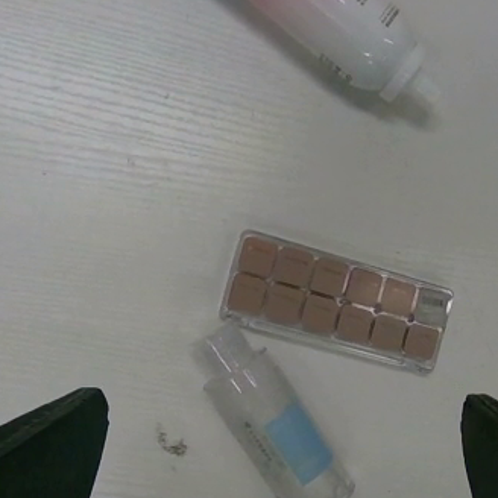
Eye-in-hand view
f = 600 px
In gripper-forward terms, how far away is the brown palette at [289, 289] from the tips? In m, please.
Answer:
0.146 meters or so.
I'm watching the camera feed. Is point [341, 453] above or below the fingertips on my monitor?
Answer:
Point [341, 453] appears below the fingertips in the photo.
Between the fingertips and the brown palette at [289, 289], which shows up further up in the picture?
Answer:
The brown palette at [289, 289] is further up in the picture.
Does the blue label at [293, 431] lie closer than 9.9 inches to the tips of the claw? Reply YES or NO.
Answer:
YES.
